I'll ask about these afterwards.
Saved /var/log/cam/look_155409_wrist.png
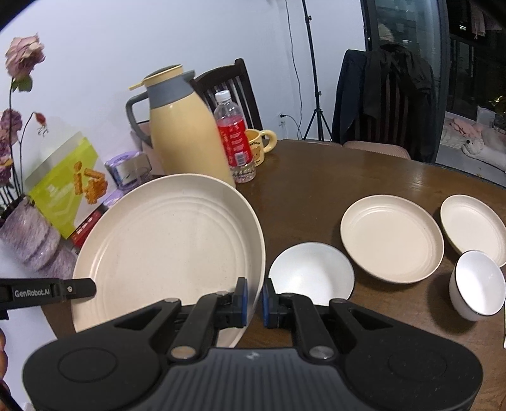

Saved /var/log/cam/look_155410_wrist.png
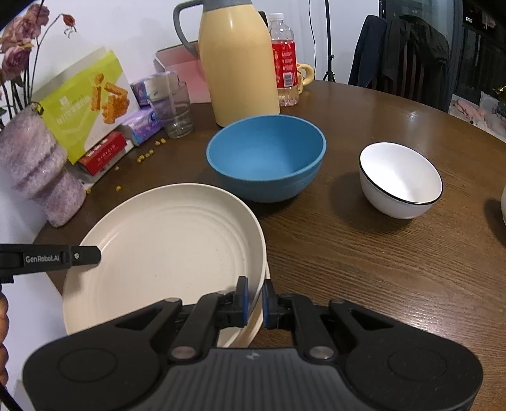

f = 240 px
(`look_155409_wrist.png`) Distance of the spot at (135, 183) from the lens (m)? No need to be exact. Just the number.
0.52
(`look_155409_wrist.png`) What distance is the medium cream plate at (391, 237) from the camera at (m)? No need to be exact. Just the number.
0.37
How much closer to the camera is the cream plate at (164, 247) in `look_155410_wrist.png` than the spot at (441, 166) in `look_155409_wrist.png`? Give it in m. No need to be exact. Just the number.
1.39
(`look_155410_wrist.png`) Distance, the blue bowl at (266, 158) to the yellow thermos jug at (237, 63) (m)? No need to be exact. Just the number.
0.18
